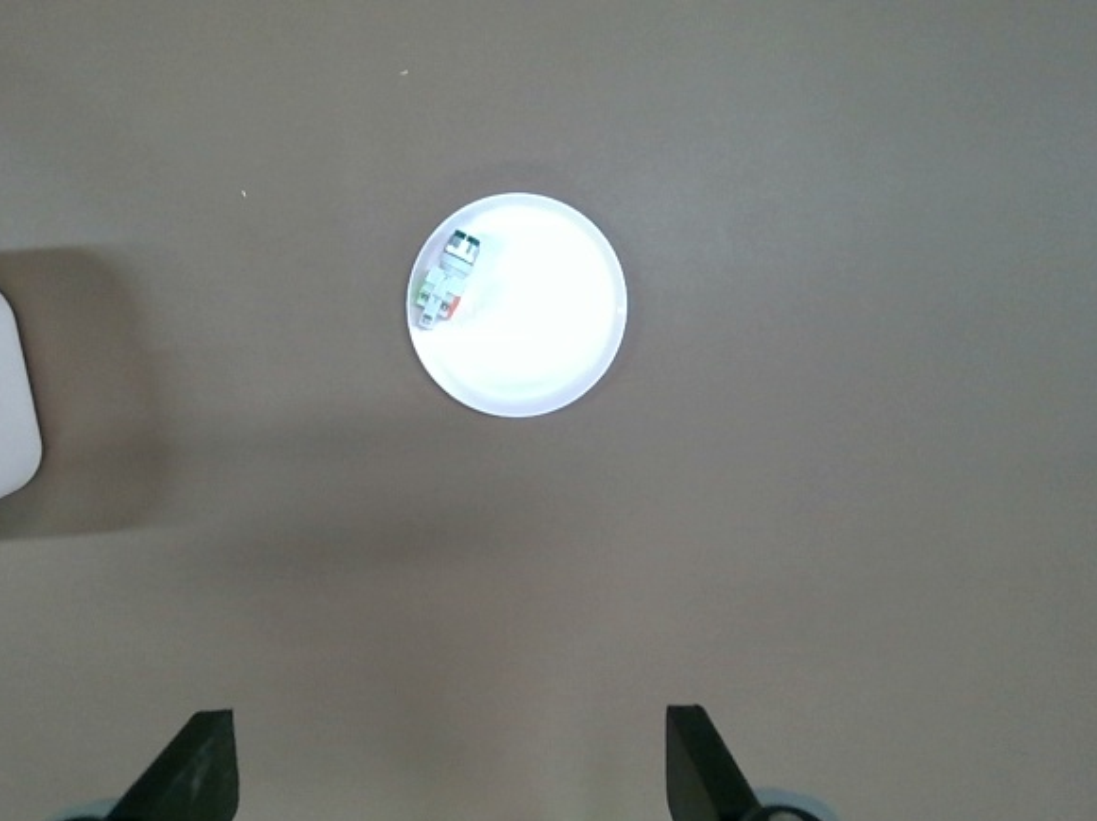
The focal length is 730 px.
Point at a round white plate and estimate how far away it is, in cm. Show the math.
Pixel: (535, 331)
Endpoints: (516, 195), (516, 416)
Apparent size = 416 - 195 = 221 px
Actual size ≈ 18.4 cm
Depth = focal length * actual size / apparent size = 730 * 18.4 / 221 = 60.8 cm
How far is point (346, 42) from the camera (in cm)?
59.2
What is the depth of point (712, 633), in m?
0.679
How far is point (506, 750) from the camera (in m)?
0.710
